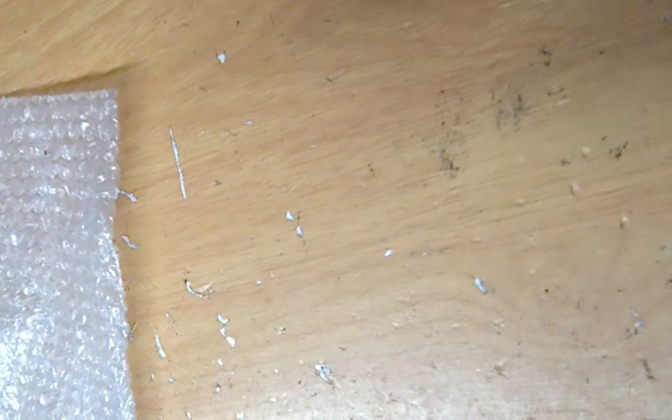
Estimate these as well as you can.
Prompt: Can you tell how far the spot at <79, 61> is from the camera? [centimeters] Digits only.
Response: 25.4

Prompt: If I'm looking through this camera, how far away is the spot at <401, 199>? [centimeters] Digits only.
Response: 22.2

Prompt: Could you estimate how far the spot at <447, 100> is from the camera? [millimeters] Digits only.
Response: 215

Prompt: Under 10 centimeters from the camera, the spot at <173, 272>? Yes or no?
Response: No

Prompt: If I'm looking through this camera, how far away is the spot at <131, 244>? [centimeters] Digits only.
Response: 25.6

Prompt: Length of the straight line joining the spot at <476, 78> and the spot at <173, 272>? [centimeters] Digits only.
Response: 15.1

